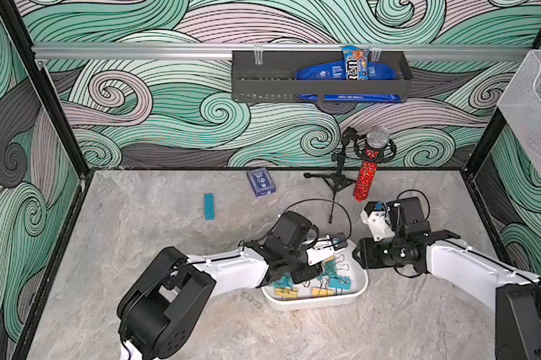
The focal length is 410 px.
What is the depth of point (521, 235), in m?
1.050
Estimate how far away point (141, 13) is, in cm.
92.6
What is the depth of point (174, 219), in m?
1.115
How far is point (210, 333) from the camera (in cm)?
91.1
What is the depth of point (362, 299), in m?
0.962
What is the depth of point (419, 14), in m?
0.923
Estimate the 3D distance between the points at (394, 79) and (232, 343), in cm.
69.9
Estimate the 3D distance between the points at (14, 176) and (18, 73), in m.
0.247
